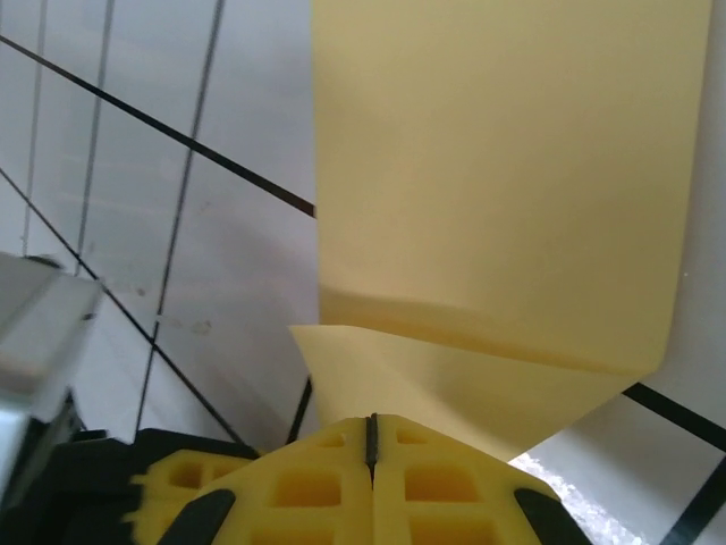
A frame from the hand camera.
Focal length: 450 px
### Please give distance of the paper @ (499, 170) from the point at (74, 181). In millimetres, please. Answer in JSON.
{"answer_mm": 270}

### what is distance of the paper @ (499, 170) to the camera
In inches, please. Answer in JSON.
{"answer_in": 4.2}

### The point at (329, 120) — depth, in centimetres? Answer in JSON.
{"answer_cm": 14.1}

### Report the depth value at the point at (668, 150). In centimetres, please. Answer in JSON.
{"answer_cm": 8.6}

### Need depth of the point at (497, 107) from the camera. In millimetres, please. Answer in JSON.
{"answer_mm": 107}

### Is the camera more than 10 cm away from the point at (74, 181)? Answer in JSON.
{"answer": true}

